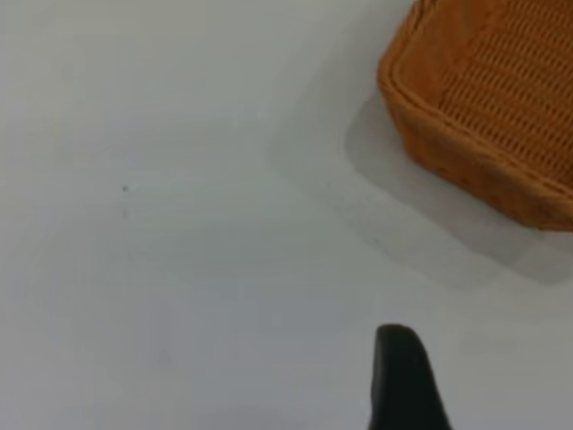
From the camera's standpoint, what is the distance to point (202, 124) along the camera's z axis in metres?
0.52

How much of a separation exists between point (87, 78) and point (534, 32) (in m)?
0.37

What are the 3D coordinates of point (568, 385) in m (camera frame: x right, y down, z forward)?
(0.191, 0.116, 0.437)

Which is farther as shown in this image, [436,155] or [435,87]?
[435,87]

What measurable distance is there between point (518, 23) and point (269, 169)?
24.7cm

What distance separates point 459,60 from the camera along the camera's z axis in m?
0.54

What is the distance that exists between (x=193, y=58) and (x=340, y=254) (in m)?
0.21

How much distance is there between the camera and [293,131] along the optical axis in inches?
20.37

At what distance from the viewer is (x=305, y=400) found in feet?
1.39

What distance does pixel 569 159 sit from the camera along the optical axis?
50.1cm

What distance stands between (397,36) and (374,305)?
0.19m

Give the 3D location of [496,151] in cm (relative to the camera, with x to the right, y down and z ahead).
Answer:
(13.2, -4.0, 40.5)

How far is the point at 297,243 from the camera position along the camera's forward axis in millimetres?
474

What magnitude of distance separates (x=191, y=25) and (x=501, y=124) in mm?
274

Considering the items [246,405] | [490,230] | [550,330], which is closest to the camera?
[246,405]

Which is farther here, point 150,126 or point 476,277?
point 150,126

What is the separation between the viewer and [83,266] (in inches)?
18.03

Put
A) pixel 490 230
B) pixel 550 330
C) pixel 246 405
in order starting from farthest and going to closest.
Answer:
1. pixel 490 230
2. pixel 550 330
3. pixel 246 405

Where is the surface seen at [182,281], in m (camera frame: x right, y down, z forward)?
(-0.075, 0.048, 0.456)

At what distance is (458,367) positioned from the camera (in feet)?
1.44

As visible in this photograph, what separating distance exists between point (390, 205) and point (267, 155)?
0.342ft

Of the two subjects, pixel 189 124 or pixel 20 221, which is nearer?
pixel 20 221

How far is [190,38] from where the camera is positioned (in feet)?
1.82
